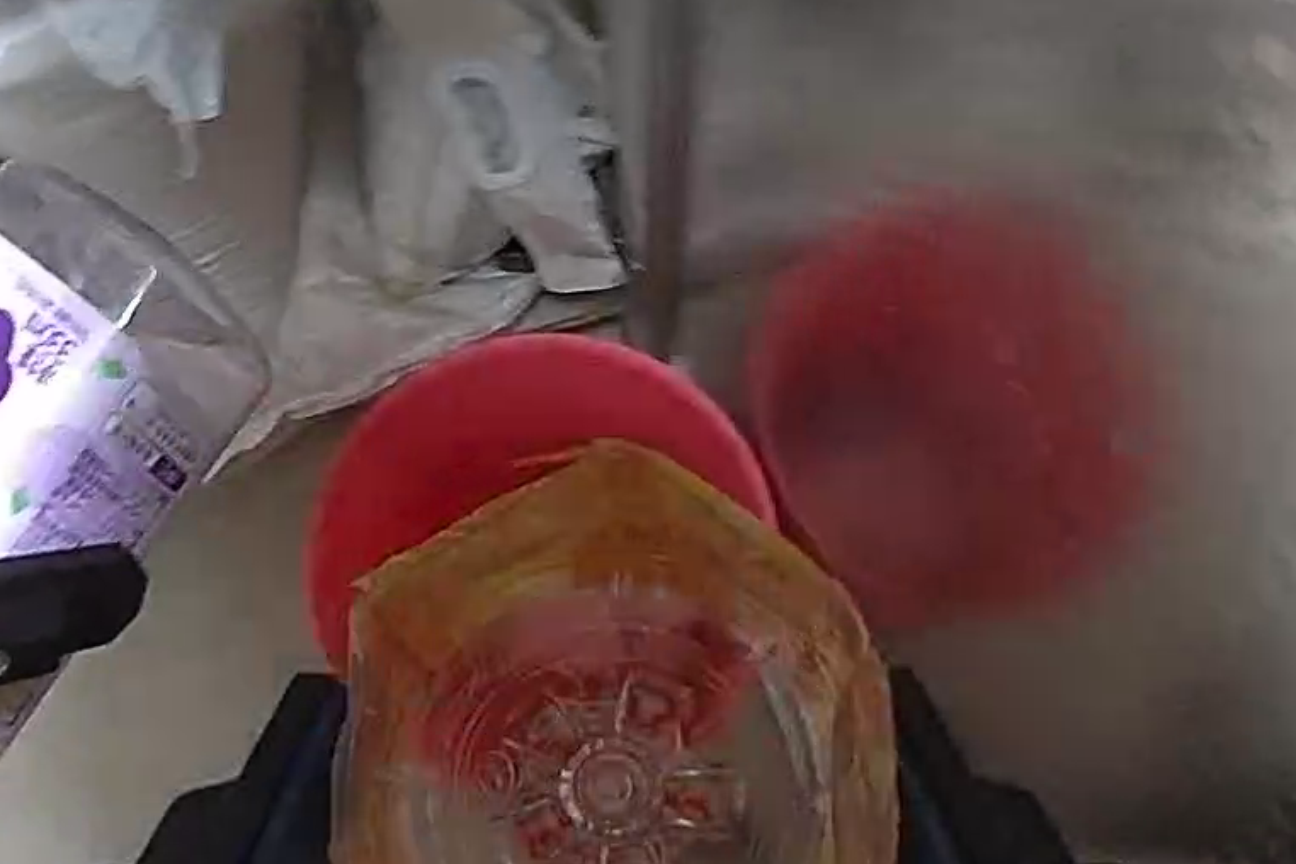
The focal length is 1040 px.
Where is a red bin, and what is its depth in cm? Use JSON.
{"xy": [499, 441], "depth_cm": 57.7}
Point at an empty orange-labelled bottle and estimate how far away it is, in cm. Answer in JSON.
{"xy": [618, 781], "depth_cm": 9.5}
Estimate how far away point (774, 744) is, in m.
0.094
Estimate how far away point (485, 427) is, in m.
0.560
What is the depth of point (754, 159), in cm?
35.1
